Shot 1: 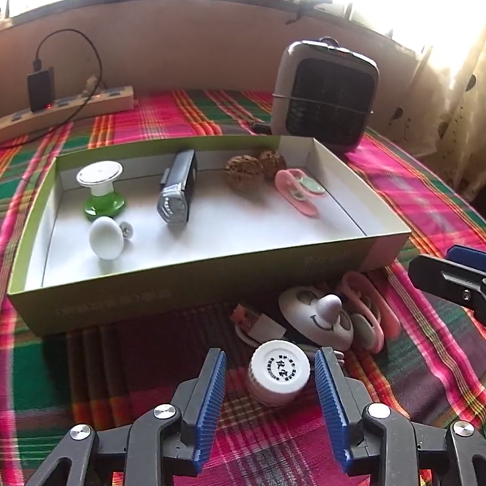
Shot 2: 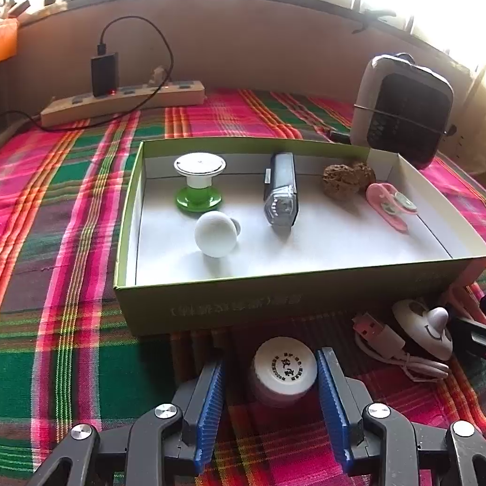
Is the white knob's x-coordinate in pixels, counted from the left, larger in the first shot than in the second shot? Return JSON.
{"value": "no"}
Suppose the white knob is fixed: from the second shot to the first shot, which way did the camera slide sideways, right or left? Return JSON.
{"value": "right"}
